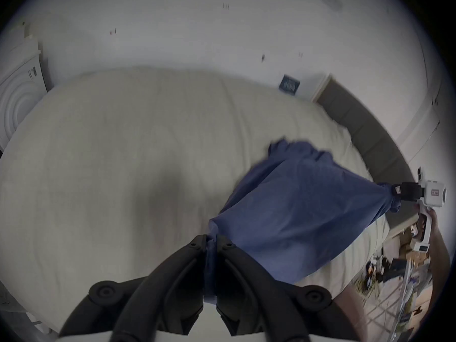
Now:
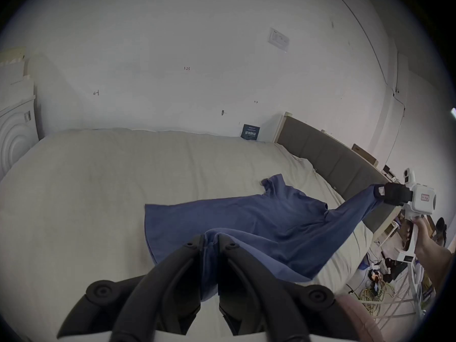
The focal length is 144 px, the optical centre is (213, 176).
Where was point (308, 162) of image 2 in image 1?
[348, 132]
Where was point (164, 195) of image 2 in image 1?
[201, 141]
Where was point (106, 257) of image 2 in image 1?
[127, 226]
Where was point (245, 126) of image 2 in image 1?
[285, 77]
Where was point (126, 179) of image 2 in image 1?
[152, 120]
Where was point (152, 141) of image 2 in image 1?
[182, 79]
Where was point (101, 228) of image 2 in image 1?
[119, 185]
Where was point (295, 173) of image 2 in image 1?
[335, 141]
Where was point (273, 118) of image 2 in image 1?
[316, 76]
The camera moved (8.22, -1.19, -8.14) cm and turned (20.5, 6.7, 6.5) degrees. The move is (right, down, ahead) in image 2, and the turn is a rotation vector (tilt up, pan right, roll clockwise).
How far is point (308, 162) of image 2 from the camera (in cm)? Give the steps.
In image 1: (348, 132)
Lens distortion: too large to triangulate
Depth by eye ≈ 87.3 cm
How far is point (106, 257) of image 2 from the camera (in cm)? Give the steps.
In image 1: (127, 226)
Lens distortion: too large to triangulate
Depth by eye ≈ 22.7 cm
